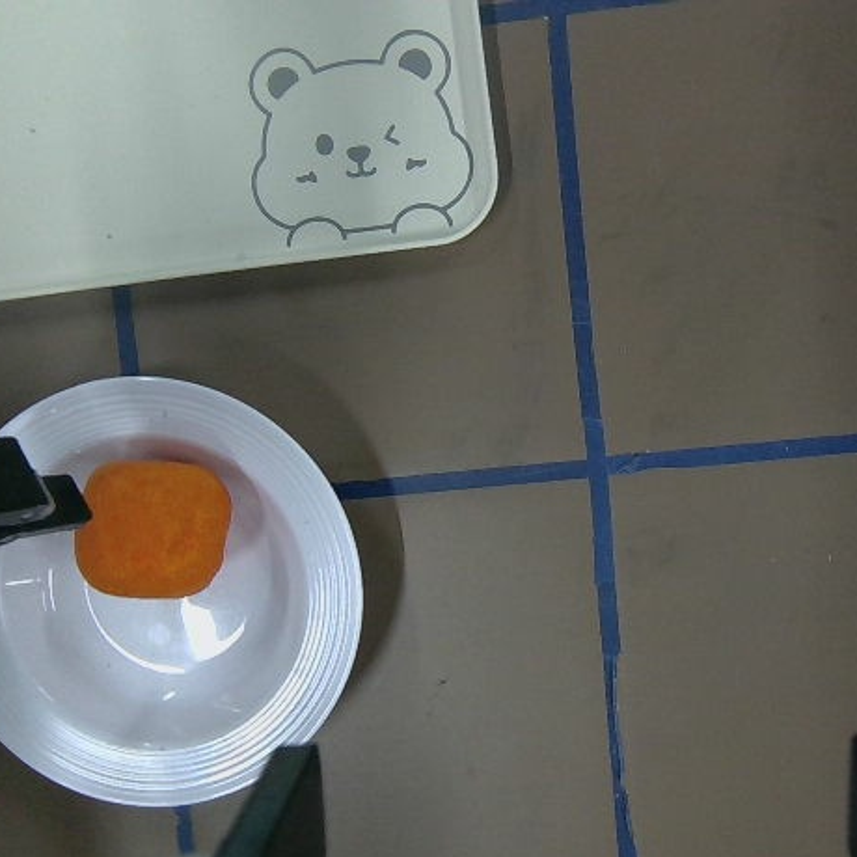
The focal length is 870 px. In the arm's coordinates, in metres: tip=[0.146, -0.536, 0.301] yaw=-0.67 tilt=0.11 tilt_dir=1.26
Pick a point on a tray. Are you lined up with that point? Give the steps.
Tray: at (112, 144)
Where the gripper would land: (564, 550)
Gap right in the image ≈ -0.235 m
Gap up in the image ≈ 0.221 m
Image right, in the arm's axes = (cos(yaw), sin(yaw)) = (cos(-0.67), sin(-0.67)) = (0.784, -0.621)
Image up, in the arm's axes = (-sin(yaw), cos(yaw)) = (0.621, 0.784)
Move = gap right × image right + gap up × image up = -0.235 × (0.784, -0.621) + 0.221 × (0.621, 0.784) = (-0.047, 0.319) m
New position = tip + move = (0.146, -0.536) + (-0.047, 0.319) = (0.099, -0.217) m
Distance to move = √((-0.047)² + 0.319²) = 0.322 m
Lined up (within 0.02 m)? 0.322 ≥ 0.02, so no
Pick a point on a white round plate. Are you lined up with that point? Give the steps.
White round plate: at (136, 699)
Where the gripper would land: (564, 550)
Gap right in the image ≈ -0.234 m
Gap up in the image ≈ -0.077 m
Image right, in the arm's axes = (cos(yaw), sin(yaw)) = (cos(-0.67), sin(-0.67)) = (0.784, -0.621)
Image up, in the arm's axes = (-sin(yaw), cos(yaw)) = (0.621, 0.784)
Move = gap right × image right + gap up × image up = -0.234 × (0.784, -0.621) + (-0.077) × (0.621, 0.784) = (-0.231, 0.085) m
New position = tip + move = (0.146, -0.536) + (-0.231, 0.085) = (-0.085, -0.451) m
Distance to move = √((-0.231)² + 0.085²) = 0.246 m
Lined up (within 0.02 m)? 0.246 ≥ 0.02, so no
